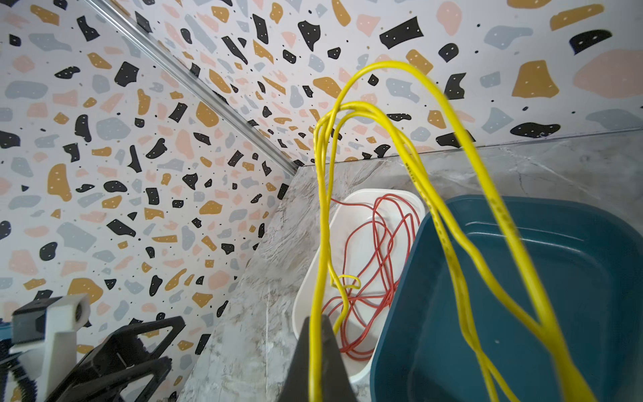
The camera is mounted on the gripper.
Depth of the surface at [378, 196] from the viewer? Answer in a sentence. Looking through the camera, the surface at [378, 196] is about 37.5 cm away.
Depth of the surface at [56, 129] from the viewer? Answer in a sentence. Looking through the camera, the surface at [56, 129] is about 49.3 cm away.
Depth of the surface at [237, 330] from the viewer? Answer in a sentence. Looking through the camera, the surface at [237, 330] is about 54.7 cm away.
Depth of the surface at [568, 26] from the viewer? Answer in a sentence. Looking through the camera, the surface at [568, 26] is about 21.9 cm away.
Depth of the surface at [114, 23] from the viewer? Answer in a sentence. Looking through the camera, the surface at [114, 23] is about 52.1 cm away.
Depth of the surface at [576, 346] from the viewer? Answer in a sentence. Looking through the camera, the surface at [576, 346] is about 19.5 cm away.
